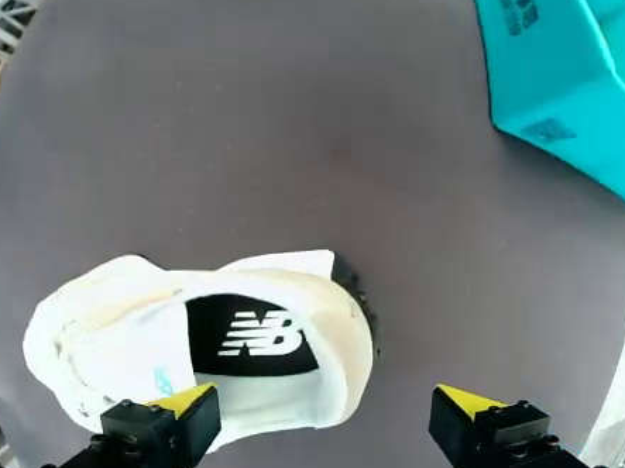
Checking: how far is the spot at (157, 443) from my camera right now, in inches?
Roughly 2.2 inches from the viewpoint.
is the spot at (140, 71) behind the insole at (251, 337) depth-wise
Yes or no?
yes
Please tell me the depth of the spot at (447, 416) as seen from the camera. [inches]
Close to 3.1 inches.
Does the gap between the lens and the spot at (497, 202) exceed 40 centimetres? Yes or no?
no
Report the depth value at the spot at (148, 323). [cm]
Roughly 12.2 centimetres.
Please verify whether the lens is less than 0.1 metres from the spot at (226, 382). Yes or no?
no
